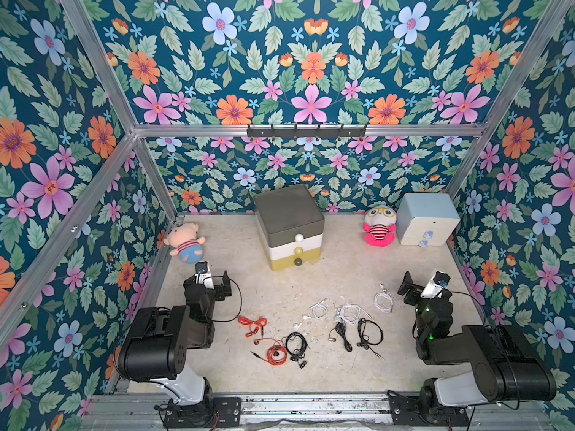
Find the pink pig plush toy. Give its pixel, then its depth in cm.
(182, 236), 105.9 cm
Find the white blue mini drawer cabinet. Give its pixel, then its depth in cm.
(416, 220), 100.5 cm
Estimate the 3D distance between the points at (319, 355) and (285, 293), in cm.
23.7
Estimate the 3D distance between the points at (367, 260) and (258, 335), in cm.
49.7
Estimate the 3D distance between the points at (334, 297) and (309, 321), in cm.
12.5
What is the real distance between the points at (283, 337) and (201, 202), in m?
0.694
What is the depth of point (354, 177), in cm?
112.7
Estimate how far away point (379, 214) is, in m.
1.123
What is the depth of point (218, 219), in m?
1.221
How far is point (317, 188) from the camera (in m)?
1.166
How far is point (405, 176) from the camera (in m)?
1.124
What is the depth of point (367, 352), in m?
0.860
